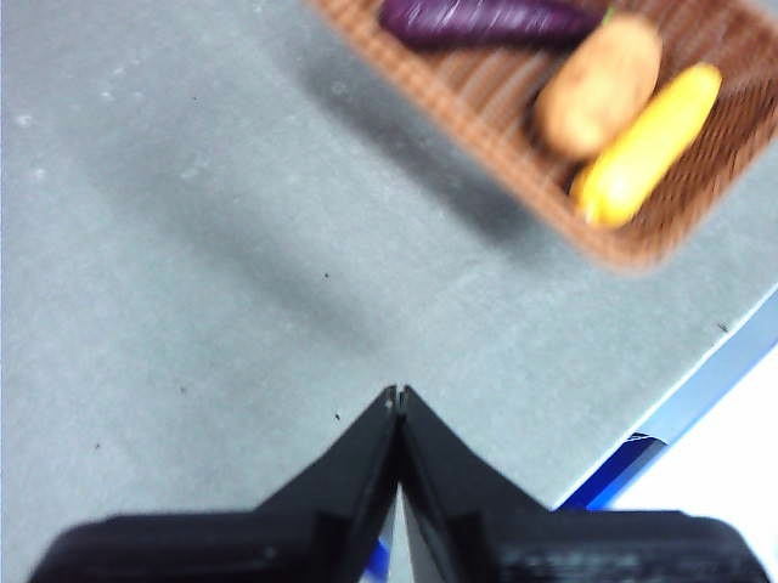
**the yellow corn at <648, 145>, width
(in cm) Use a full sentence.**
The yellow corn at <648, 145> measures 3.7 centimeters across.

